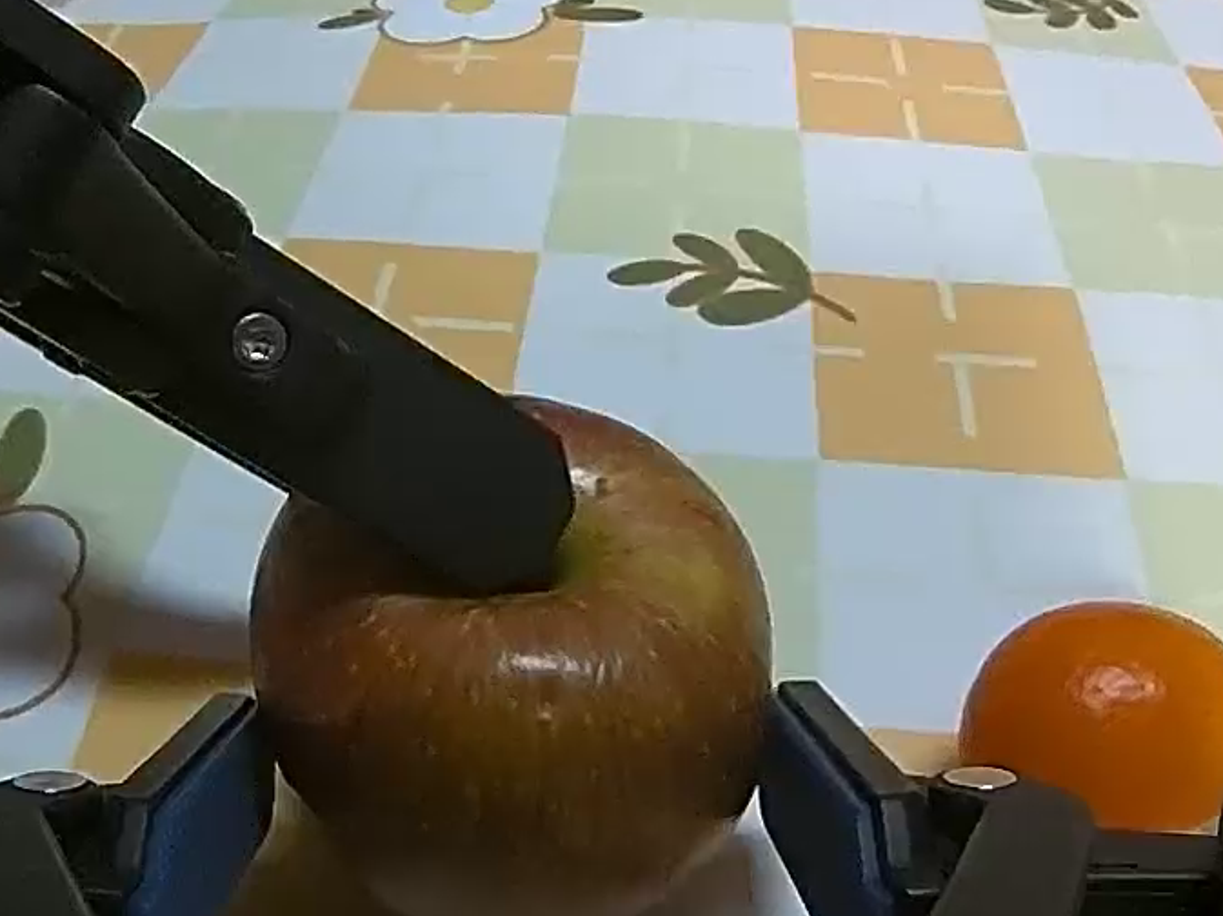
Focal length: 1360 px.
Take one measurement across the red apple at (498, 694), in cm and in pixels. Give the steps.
Actual size ≈ 5.0 cm
Opposite edges: (287, 784), (762, 582)
Apparent size = √((762 − 287)² + (784 − 582)²) = 516 px
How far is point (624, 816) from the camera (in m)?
0.12
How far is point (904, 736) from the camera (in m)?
0.18
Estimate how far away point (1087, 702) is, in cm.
15.2
